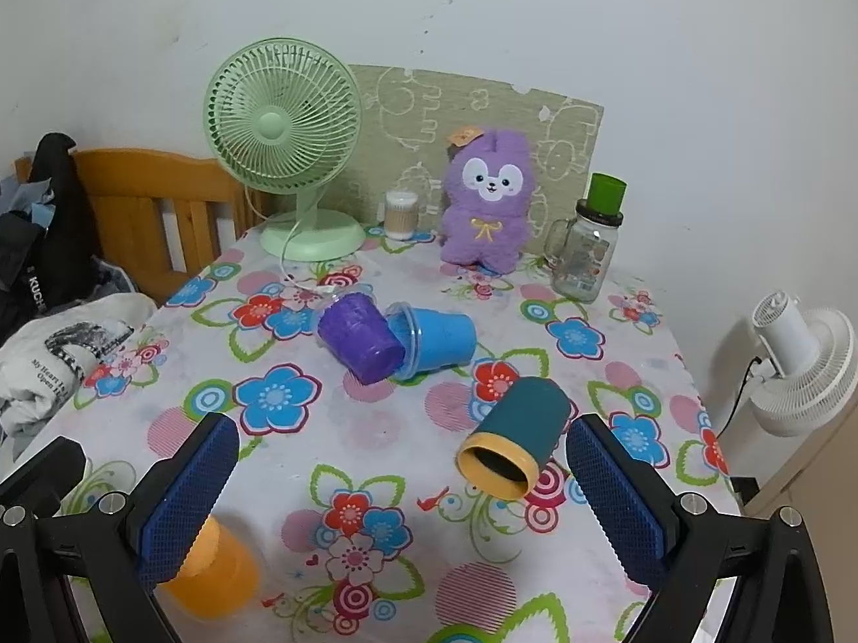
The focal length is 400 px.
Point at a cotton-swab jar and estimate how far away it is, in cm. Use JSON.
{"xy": [400, 214], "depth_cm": 65.3}
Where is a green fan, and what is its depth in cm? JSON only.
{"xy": [286, 145], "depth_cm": 45.6}
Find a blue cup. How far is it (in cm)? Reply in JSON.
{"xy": [436, 339], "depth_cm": 38.1}
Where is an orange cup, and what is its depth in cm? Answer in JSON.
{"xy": [215, 570], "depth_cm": 17.8}
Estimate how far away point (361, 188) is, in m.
0.693
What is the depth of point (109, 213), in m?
0.788
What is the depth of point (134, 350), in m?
0.390
